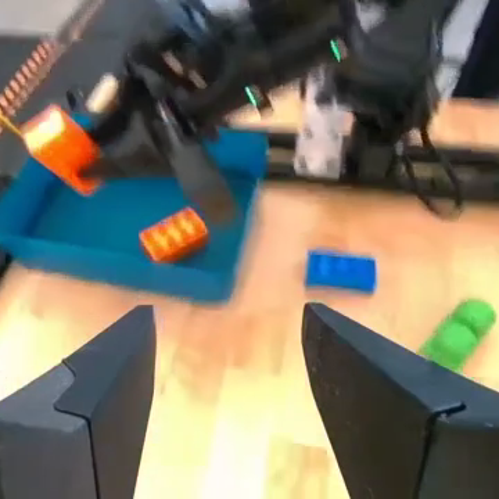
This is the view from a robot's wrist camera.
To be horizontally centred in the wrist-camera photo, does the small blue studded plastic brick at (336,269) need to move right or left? Left.
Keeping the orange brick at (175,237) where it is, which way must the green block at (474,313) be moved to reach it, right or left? Left.
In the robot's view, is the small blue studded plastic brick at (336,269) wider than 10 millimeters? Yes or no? Yes.
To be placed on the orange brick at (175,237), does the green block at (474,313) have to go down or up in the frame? Up.
